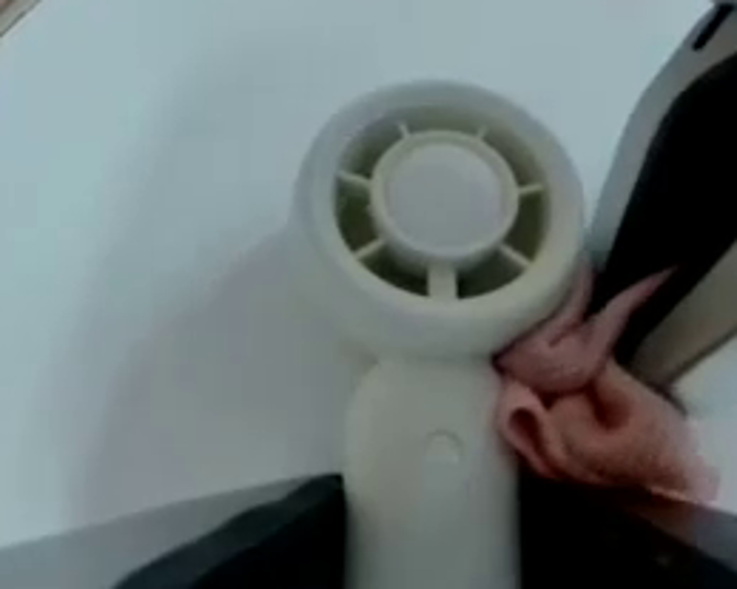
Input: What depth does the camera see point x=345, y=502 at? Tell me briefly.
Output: Looks like 9.3 centimeters.
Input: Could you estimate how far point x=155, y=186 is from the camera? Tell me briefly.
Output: It's 14.9 centimeters away.
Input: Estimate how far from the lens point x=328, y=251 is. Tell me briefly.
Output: It's 9.5 centimeters away.
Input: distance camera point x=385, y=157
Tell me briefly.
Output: 10.0 centimeters from the camera.
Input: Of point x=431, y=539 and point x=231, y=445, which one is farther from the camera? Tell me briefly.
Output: I think point x=231, y=445.
